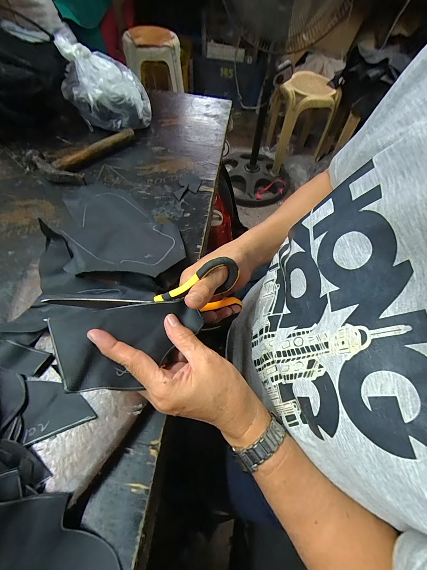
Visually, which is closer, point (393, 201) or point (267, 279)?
point (393, 201)

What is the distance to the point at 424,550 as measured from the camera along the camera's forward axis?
0.522 ft

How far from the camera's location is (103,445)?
23.3 cm

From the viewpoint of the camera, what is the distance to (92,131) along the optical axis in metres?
0.516

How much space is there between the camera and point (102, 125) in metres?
0.512

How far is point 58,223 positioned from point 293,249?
362mm

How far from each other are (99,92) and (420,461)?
63.8 cm

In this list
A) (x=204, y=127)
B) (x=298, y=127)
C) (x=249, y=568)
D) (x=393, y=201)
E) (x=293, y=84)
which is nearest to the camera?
(x=393, y=201)

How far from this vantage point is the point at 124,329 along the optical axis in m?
0.243

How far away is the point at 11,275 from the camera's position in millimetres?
343

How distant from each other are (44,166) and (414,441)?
1.847 feet

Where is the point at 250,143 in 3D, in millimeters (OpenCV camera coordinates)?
(249, -949, 1681)

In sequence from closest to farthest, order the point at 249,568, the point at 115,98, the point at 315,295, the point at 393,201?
1. the point at 393,201
2. the point at 315,295
3. the point at 249,568
4. the point at 115,98

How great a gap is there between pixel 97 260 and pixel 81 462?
0.205 meters

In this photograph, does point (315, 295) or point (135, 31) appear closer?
point (315, 295)

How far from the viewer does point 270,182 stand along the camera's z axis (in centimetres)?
152.7

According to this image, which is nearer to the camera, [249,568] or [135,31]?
[249,568]

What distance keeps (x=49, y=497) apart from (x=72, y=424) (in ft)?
0.175

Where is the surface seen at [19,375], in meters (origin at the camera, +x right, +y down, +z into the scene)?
(-0.197, 0.092, 0.255)

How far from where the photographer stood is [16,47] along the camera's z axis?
495mm

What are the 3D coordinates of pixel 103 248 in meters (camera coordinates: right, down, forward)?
(-0.139, -0.046, 0.316)

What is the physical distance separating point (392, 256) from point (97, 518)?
0.319m

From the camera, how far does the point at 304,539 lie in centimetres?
20.4
